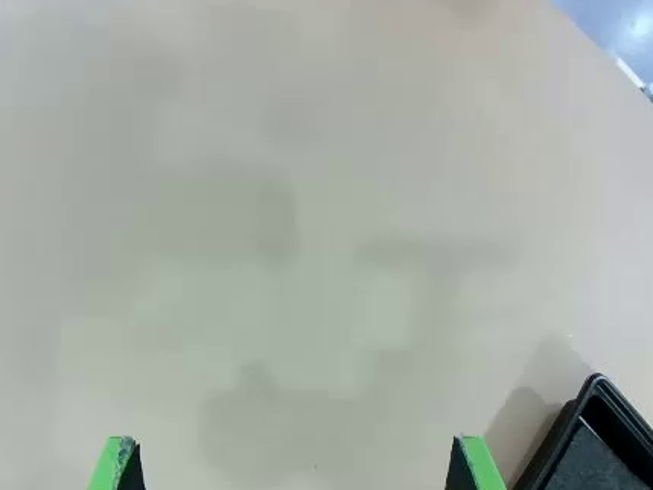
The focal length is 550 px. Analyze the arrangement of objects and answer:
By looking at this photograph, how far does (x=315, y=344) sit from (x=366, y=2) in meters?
0.201

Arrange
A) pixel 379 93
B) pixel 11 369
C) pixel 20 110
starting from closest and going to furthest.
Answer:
pixel 11 369, pixel 20 110, pixel 379 93

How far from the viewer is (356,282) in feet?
0.871

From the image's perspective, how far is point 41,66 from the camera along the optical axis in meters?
0.253

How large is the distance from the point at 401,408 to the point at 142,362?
12.5 centimetres

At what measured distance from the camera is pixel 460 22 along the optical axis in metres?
0.320

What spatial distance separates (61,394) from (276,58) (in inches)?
7.96

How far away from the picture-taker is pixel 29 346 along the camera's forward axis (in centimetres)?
22.2

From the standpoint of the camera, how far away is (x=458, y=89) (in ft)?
1.007

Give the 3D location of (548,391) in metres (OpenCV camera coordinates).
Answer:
(0.123, 0.078, 0.277)

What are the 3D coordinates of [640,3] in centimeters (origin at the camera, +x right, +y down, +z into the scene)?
(109.2, -84.8, 155.9)

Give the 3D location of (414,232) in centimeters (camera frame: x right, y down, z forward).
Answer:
(4.5, -0.7, 27.8)

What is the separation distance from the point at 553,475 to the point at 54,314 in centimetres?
26.2

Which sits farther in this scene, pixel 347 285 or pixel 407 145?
pixel 407 145

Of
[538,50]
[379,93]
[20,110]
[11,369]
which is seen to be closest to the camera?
[11,369]

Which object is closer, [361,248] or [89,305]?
[89,305]

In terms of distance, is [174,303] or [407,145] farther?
[407,145]

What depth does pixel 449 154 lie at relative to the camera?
0.295 metres

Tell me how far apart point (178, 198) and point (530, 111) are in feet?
0.701

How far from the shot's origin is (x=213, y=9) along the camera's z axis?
11.12 inches

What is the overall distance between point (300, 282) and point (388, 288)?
0.044 m

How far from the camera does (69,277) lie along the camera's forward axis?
23.4 cm

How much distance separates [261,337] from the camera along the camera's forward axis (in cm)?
24.9
